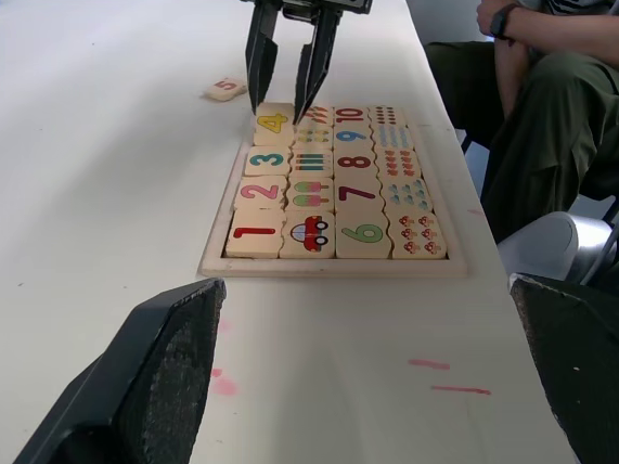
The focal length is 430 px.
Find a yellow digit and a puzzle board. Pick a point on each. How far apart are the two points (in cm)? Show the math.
Yellow digit: at (269, 121), depth ≈ 33.5 cm
Puzzle board: at (332, 196), depth ≈ 25.9 cm
Gap in the image plane ≈ 8.3 cm
Depth gap = 33.5 - 25.9 = 7.6 cm
Total distance = √(gap in the image plane² + depth gap²) = √(8.3² + 7.6²) = 11.3 cm
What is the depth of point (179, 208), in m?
0.253
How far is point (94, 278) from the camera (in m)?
0.209
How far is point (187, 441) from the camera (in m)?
0.076
